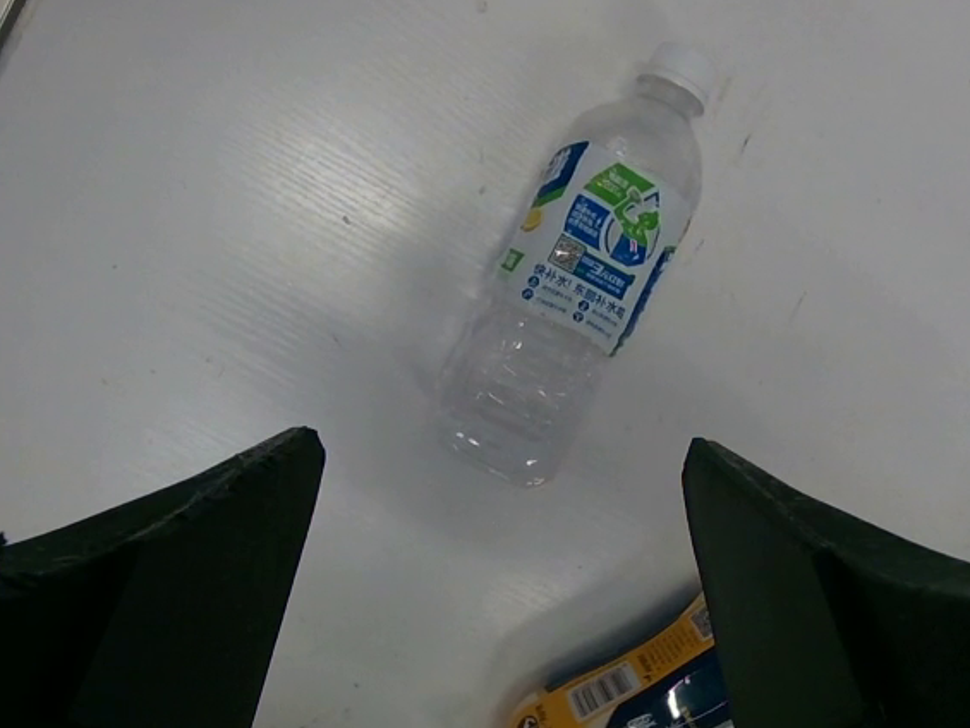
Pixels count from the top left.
the labelled bottle seen at (601, 230) lateral displacement from the gripper axis ... Right: 3.4 cm
the labelled bottle seen at (601, 230) depth along approach from fingertips ... 12.9 cm
